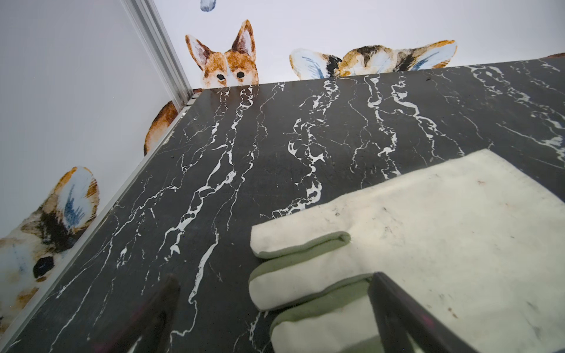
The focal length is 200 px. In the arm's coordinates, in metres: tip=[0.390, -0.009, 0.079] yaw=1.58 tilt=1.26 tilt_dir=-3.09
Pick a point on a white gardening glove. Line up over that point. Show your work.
White gardening glove: at (460, 227)
Spot straight below the gripper: (286, 312)
Gap right in the image: about 0.142 m
Gap up in the image: about 0.051 m
Image right, in the arm's axes = (cos(yaw), sin(yaw)) = (cos(1.58), sin(1.58)) = (-0.009, 1.000)
Image up, in the arm's axes = (-sin(yaw), cos(yaw)) = (-1.000, -0.009)
Move = gap right * image right + gap up * image up = 0.142 * (-0.009, 1.000) + 0.051 * (-1.000, -0.009) = (-0.052, 0.142) m
New position = tip + move = (0.390, -0.009) + (-0.052, 0.142) = (0.338, 0.133) m
Distance to move = sqrt((-0.052)^2 + 0.142^2) = 0.151 m
Lined up to begin with (within 0.02 m)? 0.151 >= 0.02, so no
